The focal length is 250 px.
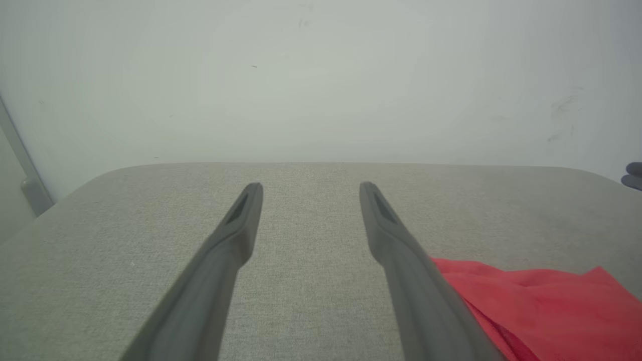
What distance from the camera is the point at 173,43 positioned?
0.52 meters

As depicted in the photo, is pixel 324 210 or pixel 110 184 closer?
pixel 324 210

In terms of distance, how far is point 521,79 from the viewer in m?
0.61

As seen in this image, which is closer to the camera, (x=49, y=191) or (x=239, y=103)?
(x=239, y=103)

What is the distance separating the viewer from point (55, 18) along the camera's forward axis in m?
0.48

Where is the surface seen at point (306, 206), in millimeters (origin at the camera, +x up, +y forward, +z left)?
(-50, 345, 18)

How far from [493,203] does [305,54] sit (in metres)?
0.46

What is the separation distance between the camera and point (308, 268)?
0.25 metres

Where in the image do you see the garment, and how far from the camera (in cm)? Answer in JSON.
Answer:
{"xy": [541, 305], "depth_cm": 20.5}

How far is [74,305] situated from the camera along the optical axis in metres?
0.21

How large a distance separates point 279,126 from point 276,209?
332 mm

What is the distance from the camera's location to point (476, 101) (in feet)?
2.07

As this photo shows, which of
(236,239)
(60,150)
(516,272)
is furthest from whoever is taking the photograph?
(60,150)

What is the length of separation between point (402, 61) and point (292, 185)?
402 millimetres

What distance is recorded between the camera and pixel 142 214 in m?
0.32

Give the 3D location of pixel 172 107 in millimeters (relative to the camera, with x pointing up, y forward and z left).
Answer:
(152, 587, 348)

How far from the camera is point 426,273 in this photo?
0.06m

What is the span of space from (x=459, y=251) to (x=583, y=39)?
2.344ft
